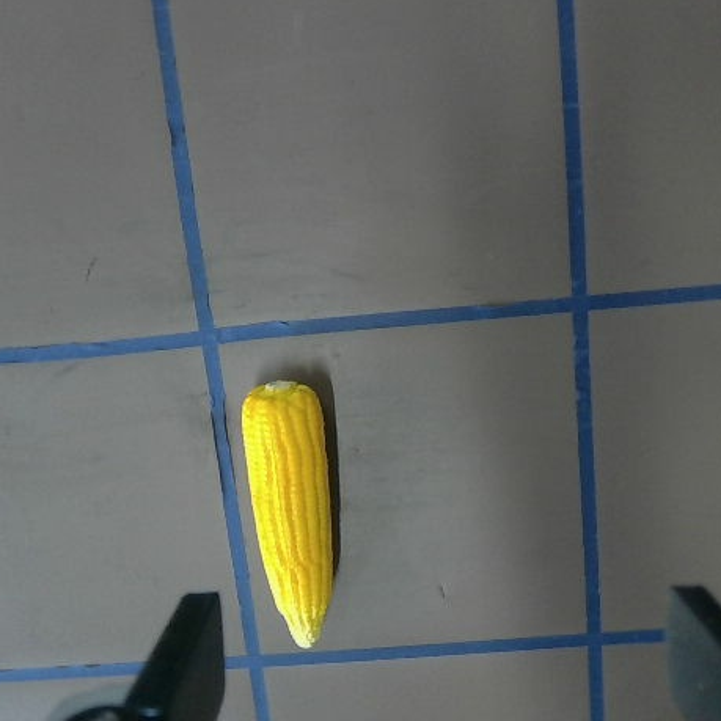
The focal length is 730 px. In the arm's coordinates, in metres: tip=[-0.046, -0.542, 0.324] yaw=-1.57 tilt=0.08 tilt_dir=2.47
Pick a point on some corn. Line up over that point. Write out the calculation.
Corn: pixel (280, 413)
Going straight down, the gripper lands at: (424, 354)
Gap right in the image ≈ -0.086 m
Gap up in the image ≈ -0.028 m
Image right, in the arm's axes = (cos(yaw), sin(yaw)) = (cos(-1.57), sin(-1.57)) = (0.001, -1.000)
Image up, in the arm's axes = (-sin(yaw), cos(yaw)) = (1.000, 0.001)
Move = gap right × image right + gap up × image up = -0.086 × (0.001, -1.000) + (-0.028) × (1.000, 0.001) = (-0.028, 0.086) m
Target = tip + move = (-0.046, -0.542) + (-0.028, 0.086) = (-0.074, -0.456) m
Length of the move = √((-0.028)² + 0.086²) = 0.090 m
Lined up to begin with (within 0.02 m)? 0.090 ≥ 0.02, so no
